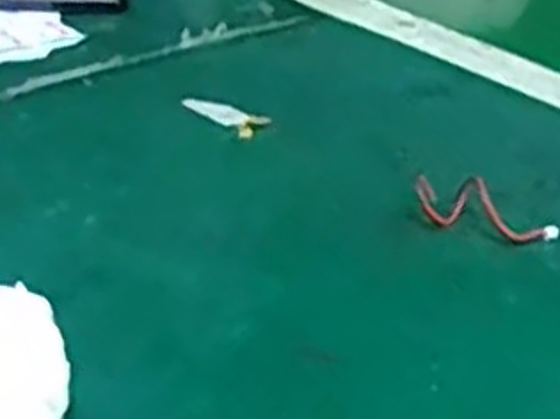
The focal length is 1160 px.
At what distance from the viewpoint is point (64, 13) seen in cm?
62.7

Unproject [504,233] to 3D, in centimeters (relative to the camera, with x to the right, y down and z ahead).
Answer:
(8.5, 0.9, 43.9)

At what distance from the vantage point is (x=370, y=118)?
0.533m

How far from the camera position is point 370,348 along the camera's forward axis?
375 mm

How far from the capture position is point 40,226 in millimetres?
432

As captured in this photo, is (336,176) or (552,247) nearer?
(552,247)

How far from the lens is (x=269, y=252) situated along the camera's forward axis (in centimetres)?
42.7

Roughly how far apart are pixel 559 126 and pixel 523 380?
193 mm

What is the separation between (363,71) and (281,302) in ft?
0.687

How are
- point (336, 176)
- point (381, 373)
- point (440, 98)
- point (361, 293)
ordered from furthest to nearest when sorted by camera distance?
point (440, 98), point (336, 176), point (361, 293), point (381, 373)

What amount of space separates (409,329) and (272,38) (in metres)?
0.267

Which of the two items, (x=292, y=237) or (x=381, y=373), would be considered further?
(x=292, y=237)

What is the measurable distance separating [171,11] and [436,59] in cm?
14.3

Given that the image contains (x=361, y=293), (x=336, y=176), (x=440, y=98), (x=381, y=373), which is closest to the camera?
(x=381, y=373)

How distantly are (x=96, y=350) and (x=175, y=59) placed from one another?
240 mm

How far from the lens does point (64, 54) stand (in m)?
0.593

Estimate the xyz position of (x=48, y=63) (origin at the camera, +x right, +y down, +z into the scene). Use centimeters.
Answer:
(-11.7, -7.4, 58.4)

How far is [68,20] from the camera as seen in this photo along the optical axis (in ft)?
2.059

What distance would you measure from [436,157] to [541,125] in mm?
63

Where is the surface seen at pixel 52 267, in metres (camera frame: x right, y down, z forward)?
(-0.080, 0.020, 0.406)

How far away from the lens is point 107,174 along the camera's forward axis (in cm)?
48.1

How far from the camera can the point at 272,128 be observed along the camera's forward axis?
0.521m

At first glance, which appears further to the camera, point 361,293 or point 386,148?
point 386,148
